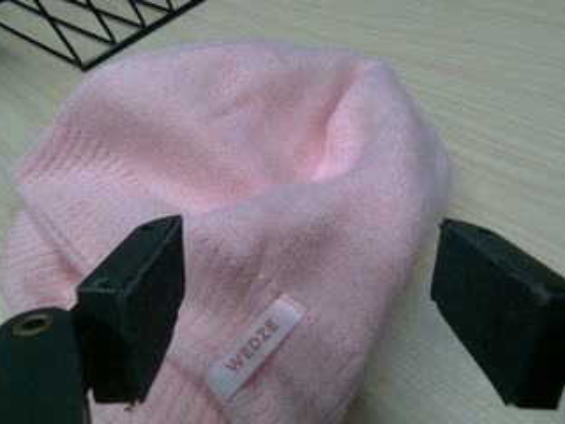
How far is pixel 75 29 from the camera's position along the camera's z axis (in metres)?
0.328

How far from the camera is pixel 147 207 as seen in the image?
16.1cm

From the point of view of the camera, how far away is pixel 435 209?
0.505 feet

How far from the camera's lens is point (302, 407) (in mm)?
121

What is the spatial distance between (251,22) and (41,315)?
11.79 inches

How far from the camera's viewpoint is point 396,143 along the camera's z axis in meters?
0.155

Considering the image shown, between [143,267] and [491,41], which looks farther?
[491,41]

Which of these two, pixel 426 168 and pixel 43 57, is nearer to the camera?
pixel 426 168

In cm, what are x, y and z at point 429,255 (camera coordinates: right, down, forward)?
(6.5, 1.9, 17.1)

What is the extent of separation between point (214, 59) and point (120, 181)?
0.071m

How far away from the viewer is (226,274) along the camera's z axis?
0.132 meters

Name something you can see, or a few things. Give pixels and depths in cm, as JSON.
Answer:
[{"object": "beanie", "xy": [251, 202], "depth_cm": 14.0}]

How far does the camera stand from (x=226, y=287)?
0.437 feet

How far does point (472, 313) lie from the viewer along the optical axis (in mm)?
82

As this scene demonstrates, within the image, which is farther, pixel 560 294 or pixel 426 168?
pixel 426 168

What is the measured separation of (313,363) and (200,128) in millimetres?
105

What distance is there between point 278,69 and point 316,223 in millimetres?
86

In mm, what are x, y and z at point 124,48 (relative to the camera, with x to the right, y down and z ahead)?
(-126, -130, 301)
